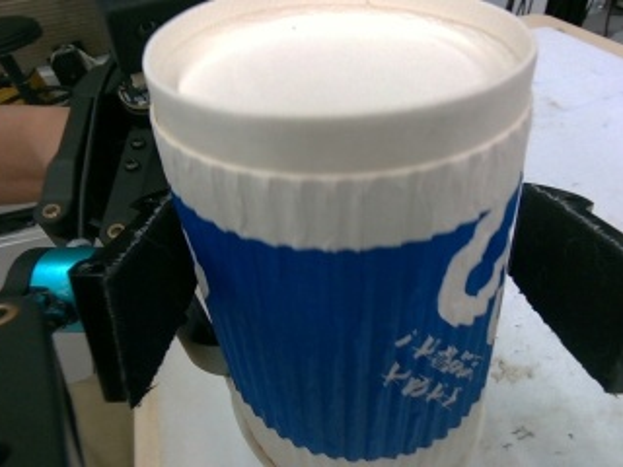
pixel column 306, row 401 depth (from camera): 8 centimetres
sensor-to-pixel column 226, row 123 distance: 6 centimetres
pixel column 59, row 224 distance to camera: 13 centimetres
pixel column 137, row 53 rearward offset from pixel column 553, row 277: 6 centimetres
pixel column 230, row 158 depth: 6 centimetres
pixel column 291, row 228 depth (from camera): 6 centimetres
